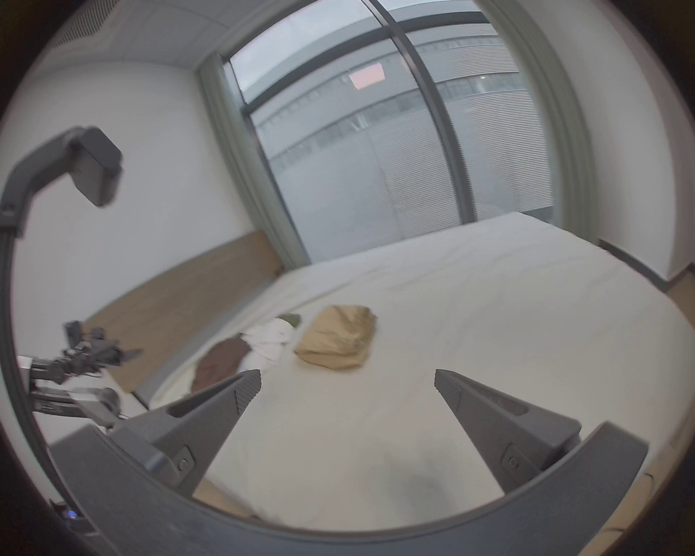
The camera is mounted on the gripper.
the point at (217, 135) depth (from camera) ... 120.1 cm
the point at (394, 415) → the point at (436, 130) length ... 157.7 cm
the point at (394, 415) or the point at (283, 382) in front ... the point at (394, 415)
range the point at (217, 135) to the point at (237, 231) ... 93.3 cm
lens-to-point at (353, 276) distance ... 99.0 cm
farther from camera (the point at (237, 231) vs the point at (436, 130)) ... the point at (237, 231)
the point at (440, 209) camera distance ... 126.3 cm
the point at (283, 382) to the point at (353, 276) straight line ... 62.8 cm
